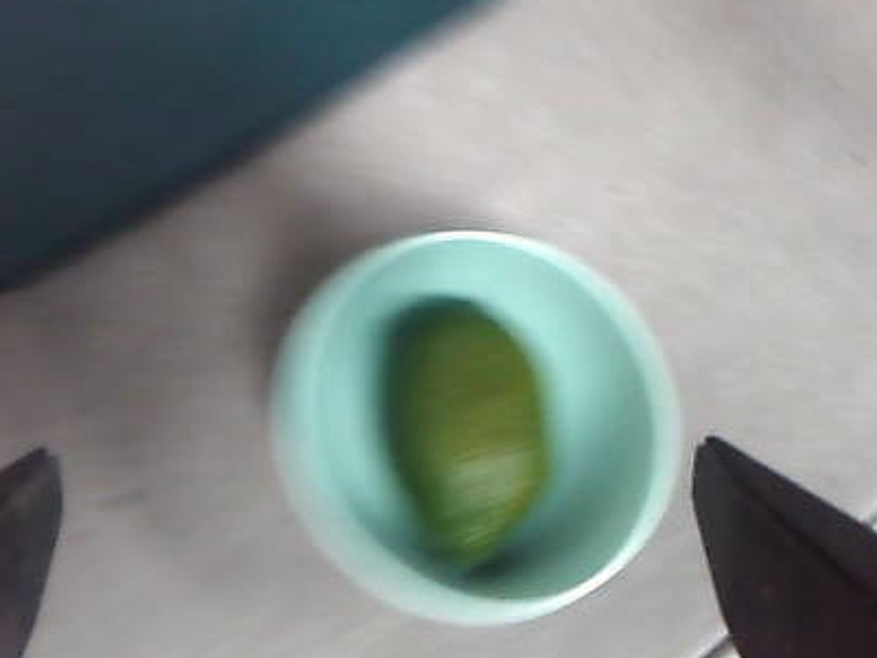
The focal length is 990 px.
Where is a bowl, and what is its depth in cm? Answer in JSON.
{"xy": [611, 394], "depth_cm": 33.0}
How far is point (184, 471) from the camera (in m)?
0.34
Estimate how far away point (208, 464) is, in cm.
34.5
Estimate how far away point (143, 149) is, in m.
0.38
